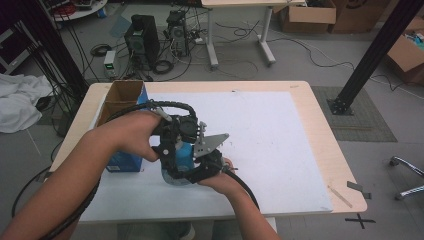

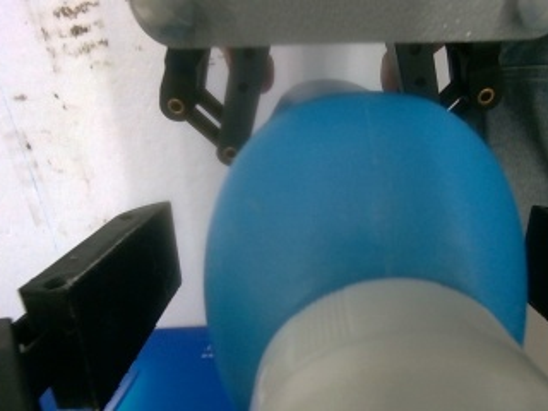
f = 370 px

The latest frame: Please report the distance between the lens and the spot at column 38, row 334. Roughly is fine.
0.07m
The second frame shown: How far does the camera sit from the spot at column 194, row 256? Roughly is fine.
0.29m
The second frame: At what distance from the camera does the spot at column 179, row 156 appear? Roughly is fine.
0.26m
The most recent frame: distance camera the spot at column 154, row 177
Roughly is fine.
0.27m
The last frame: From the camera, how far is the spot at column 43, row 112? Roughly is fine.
0.26m
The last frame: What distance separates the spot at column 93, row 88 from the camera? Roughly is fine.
0.25m
